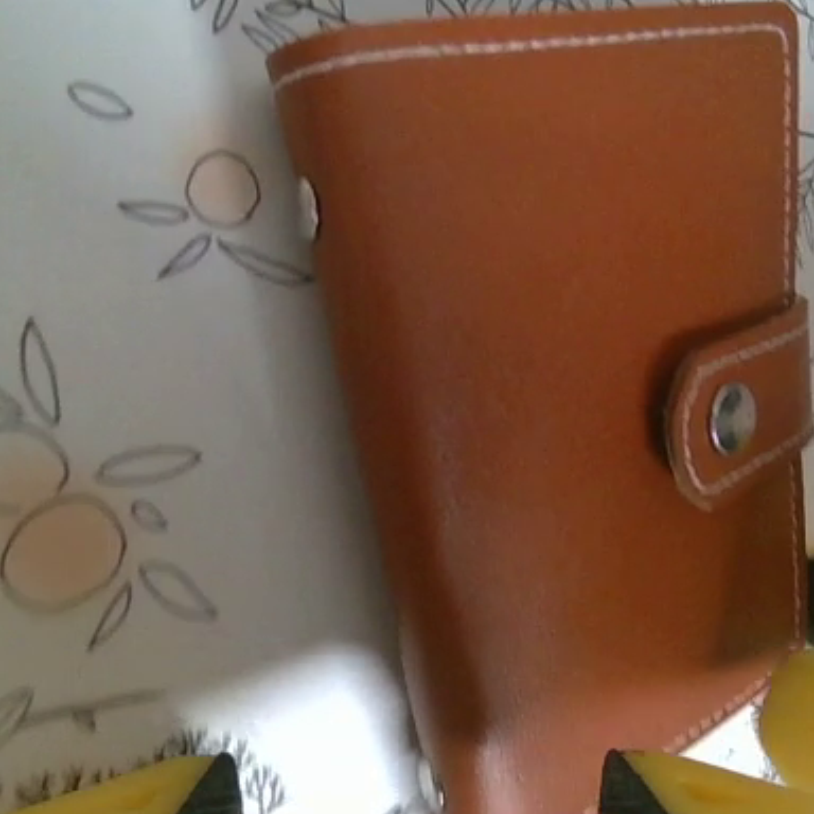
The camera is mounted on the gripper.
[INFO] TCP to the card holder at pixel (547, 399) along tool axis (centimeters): 2.4
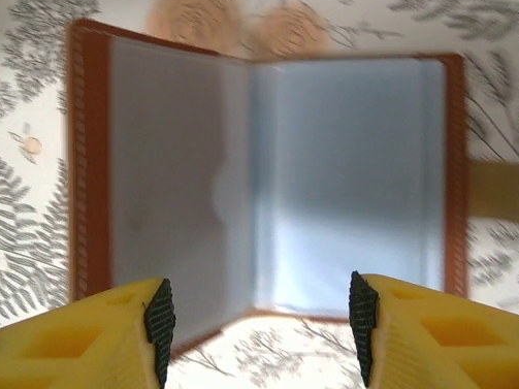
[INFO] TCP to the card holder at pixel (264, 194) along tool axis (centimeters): 7.1
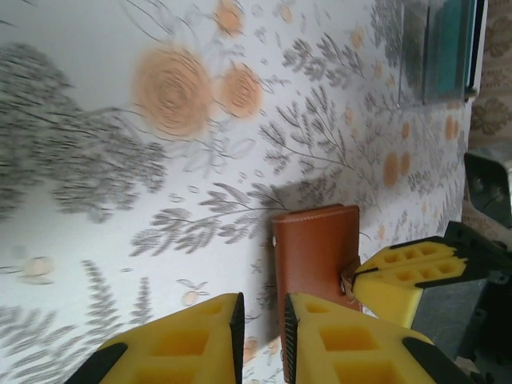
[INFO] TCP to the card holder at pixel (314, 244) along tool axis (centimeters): 9.3
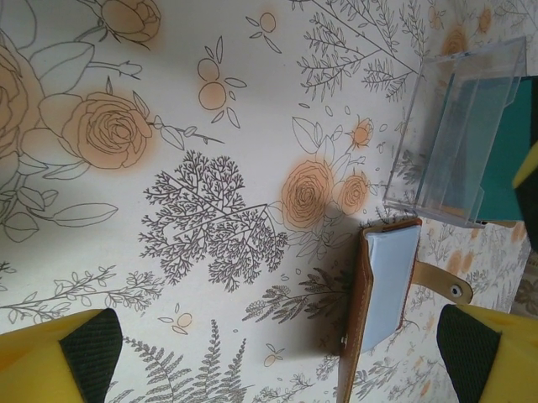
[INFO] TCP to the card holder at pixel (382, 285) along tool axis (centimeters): 12.3
